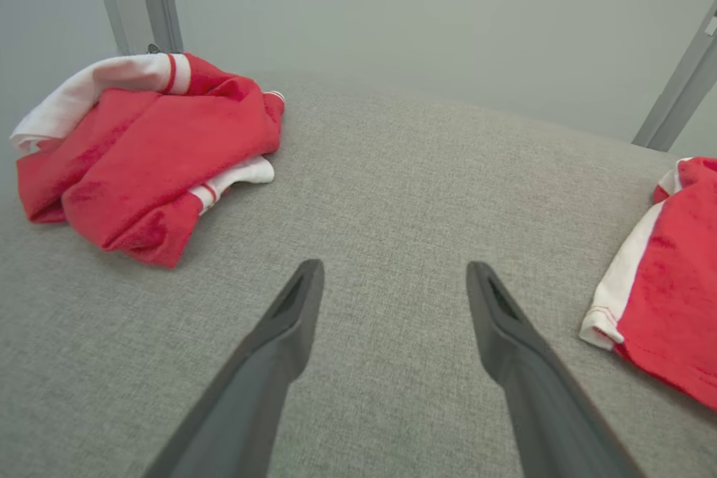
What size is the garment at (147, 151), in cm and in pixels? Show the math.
Physical size ≈ 12.3 cm
Edges: (35, 108), (229, 183)
Size in the image = √((229 - 35)² + (183 - 108)²) = 208 px
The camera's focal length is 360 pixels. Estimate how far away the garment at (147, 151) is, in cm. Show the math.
Depth = focal length × physical size / size in the image = 360 × 12.3 / 208 = 21.3 cm
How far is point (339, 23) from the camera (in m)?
0.67
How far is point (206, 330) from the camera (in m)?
0.17
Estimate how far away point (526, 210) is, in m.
0.25
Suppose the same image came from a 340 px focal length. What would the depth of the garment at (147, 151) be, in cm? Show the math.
Depth = focal length × physical size / size in the image = 340 × 12.3 / 208 = 20.1 cm
